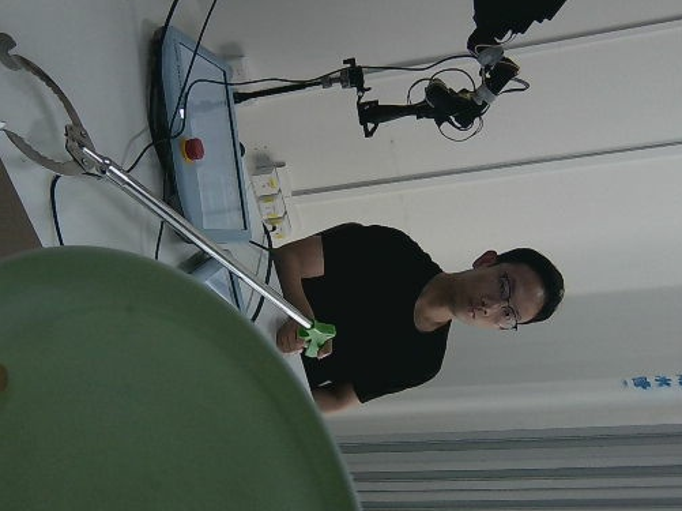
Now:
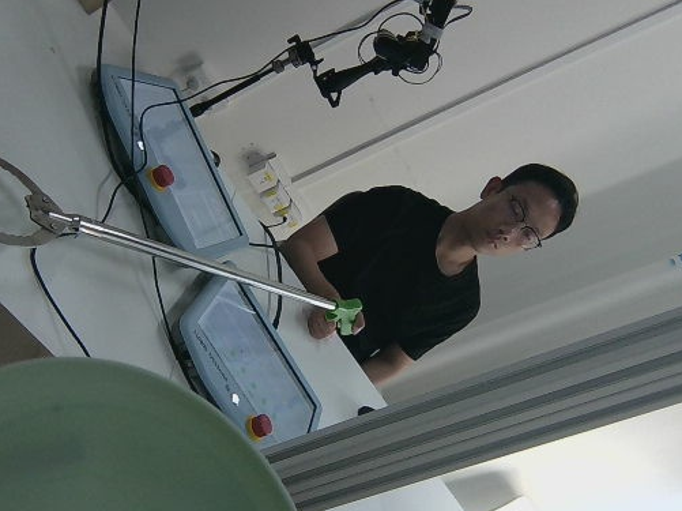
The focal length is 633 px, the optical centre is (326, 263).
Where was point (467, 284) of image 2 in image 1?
[435, 344]
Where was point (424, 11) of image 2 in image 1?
[483, 74]
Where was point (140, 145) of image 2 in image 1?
[181, 113]
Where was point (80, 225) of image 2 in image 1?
[108, 169]
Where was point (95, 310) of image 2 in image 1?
hidden
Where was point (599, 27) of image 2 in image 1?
[622, 143]
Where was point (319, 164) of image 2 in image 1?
[323, 186]
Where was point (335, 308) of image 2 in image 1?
[310, 327]
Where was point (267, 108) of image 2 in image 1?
[291, 118]
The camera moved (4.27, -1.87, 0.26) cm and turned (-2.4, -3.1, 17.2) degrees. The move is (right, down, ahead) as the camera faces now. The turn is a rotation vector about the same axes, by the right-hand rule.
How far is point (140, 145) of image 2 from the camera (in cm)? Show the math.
Same point in image 1: (181, 113)
Lens distortion: small
With the camera's turn undone = (181, 113) rotated by (2.4, 3.1, -17.2) degrees = (173, 132)
Parallax in x = 173 - 140 = 33 px
Pixels from centre = 173 - 326 = -153 px
Depth = (focal length * move right - pixels from centre * move ahead) / parallax = (633 * 4.27 - (-153) * 0.26) / 33 = (2702.91 - (-39.78)) / 33 = 2742.69 / 33 = 83.1 cm
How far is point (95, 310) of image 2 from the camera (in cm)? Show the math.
Same point in image 1: hidden, so can't triangulate
Depth by eye: about 68.7 cm
